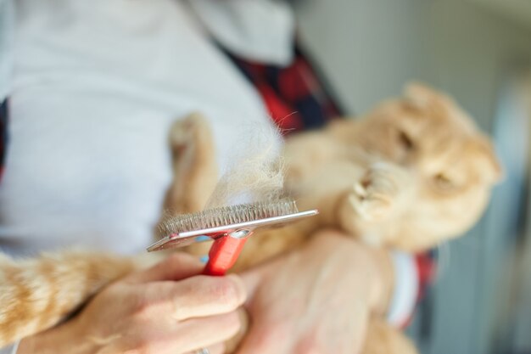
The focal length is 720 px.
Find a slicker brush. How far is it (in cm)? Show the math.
Position in the image: (226, 228)
Endpoints: (148, 249), (315, 210)
Apparent span = sqrt((315 - 148)**2 + (249 - 210)**2) = 171 px
Physical span ~ 9.8 cm
Distance = focal length * physical span / apparent span = 720 * 9.8 / 171 = 41.3 cm
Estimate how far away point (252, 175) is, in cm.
41.1
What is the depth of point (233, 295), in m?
0.456
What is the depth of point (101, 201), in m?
0.589
